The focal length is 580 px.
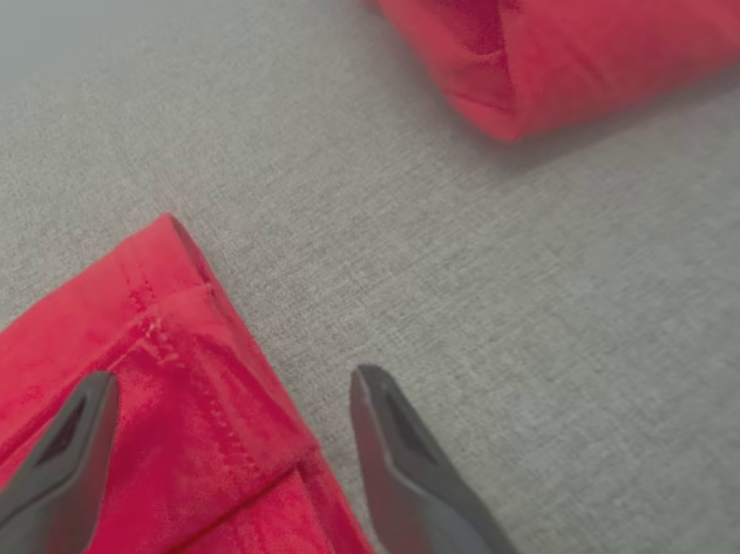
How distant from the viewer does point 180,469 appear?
4.13 inches

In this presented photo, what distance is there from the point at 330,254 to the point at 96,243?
3.22 inches

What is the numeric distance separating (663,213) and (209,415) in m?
0.113

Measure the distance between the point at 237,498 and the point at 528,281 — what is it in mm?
83

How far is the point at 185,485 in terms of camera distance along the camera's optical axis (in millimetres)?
105

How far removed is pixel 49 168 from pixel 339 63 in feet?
0.396

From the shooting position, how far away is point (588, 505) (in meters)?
0.115

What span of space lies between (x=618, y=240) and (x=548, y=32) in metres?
0.049

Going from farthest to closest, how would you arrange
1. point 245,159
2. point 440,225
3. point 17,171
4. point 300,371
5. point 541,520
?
point 17,171, point 245,159, point 440,225, point 300,371, point 541,520

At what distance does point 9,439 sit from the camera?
113 mm

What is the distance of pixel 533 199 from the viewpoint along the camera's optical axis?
0.159 metres

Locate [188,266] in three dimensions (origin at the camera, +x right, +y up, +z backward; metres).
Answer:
(-0.043, 0.003, -0.134)

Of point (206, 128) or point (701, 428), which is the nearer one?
point (701, 428)

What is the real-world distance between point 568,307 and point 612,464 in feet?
0.117

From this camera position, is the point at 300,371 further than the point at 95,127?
No

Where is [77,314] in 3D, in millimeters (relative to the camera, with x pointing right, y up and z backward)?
(-73, -9, -134)

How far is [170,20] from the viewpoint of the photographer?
26.9 cm

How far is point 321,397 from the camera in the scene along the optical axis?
0.437 ft

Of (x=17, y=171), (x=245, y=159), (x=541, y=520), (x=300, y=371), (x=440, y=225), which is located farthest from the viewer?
(x=17, y=171)

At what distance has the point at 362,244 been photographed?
6.27 inches

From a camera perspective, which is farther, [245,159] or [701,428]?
[245,159]

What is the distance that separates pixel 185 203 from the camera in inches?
7.13

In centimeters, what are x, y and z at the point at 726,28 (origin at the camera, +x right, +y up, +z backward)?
(8.0, 5.7, -15.9)
